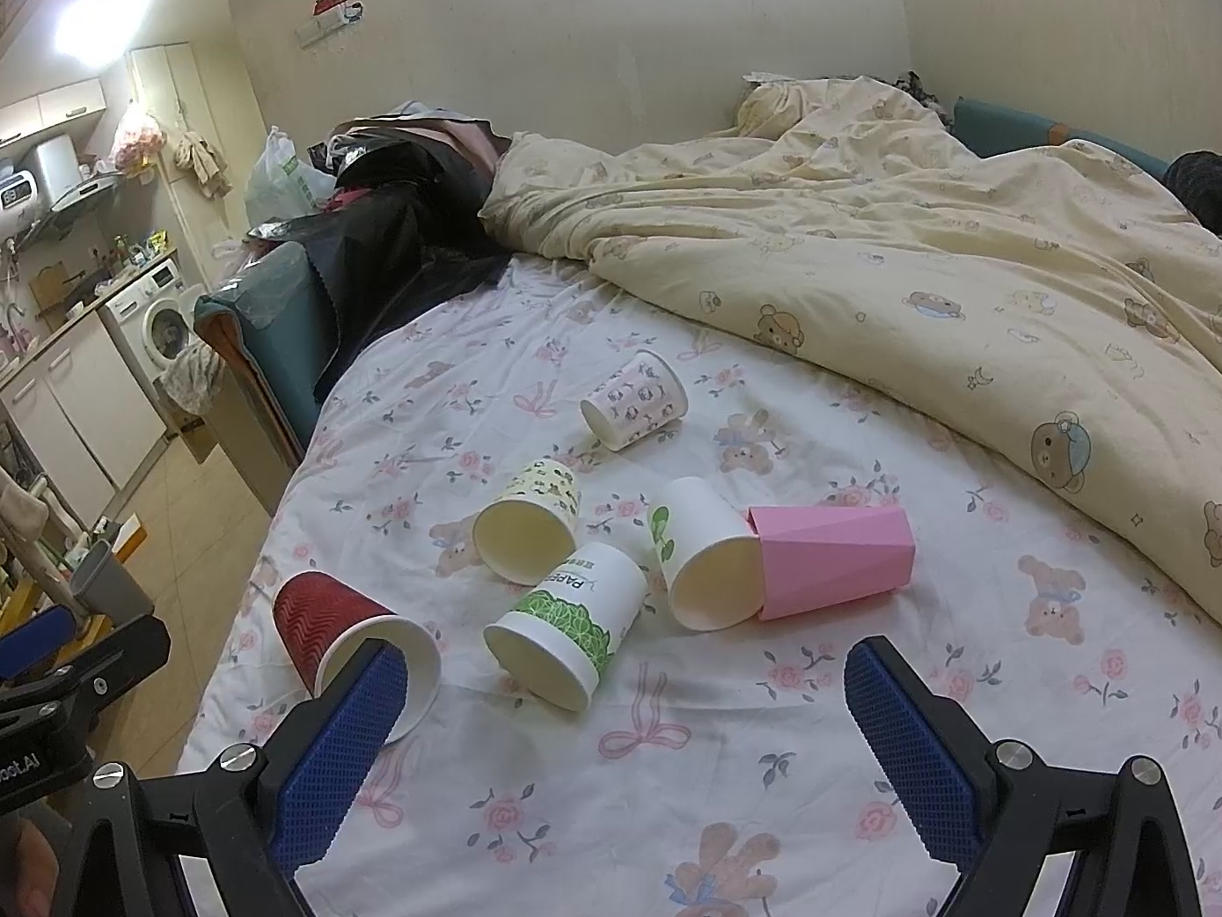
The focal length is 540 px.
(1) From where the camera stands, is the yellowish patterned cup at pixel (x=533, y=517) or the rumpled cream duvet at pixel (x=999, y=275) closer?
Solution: yellowish patterned cup
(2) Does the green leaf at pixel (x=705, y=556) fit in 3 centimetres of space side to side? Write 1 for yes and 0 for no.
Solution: 0
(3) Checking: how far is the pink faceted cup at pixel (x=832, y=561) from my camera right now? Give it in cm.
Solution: 28.5
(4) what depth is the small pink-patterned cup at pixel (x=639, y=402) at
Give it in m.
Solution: 0.437
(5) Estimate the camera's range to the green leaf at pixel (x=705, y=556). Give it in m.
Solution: 0.288
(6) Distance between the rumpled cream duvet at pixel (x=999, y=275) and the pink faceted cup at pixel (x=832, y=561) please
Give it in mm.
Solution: 425
